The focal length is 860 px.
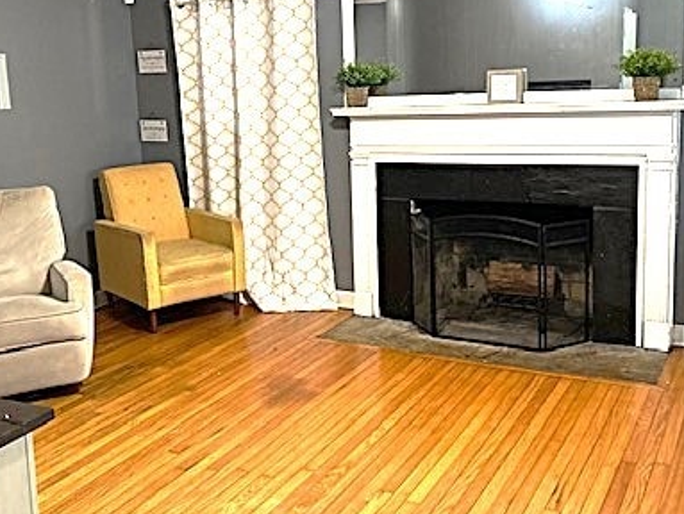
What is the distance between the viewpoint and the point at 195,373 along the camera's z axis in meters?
4.32

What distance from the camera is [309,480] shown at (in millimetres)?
3216

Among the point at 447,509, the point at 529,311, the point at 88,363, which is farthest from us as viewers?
the point at 529,311

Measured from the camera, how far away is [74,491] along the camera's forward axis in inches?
124

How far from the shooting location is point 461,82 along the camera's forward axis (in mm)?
4762

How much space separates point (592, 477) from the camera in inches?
126

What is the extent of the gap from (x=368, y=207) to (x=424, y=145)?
0.53 meters

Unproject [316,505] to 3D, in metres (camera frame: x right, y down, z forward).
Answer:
(-0.09, 0.86, 3.03)

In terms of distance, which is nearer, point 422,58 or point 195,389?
point 195,389

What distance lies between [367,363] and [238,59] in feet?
6.85

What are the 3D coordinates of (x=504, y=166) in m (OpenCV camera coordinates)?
(0.87, -0.49, 4.66)

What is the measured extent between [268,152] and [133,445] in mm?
2329

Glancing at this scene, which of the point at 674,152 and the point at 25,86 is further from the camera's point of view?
the point at 25,86

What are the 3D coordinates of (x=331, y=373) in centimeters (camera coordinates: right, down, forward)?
(-6, 57, 430)

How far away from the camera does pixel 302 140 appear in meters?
5.22

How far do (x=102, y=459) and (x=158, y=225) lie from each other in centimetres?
226

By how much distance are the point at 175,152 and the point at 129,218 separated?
713 mm

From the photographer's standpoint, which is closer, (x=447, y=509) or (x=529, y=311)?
(x=447, y=509)

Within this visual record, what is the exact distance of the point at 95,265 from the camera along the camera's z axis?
5609 mm

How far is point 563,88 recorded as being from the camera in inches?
179

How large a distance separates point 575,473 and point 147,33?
3996 millimetres

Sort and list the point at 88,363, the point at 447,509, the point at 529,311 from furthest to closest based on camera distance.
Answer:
the point at 529,311 > the point at 88,363 > the point at 447,509

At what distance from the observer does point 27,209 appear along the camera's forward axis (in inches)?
175
